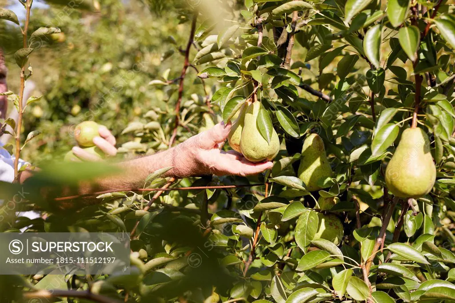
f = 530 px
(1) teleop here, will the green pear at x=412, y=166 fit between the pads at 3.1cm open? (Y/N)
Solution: N
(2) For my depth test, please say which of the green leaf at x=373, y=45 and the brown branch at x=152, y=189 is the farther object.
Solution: brown branch
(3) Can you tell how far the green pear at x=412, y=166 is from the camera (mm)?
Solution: 840
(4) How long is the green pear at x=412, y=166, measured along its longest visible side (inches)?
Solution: 4.4
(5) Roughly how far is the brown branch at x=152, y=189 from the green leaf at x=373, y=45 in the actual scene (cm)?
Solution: 44.8
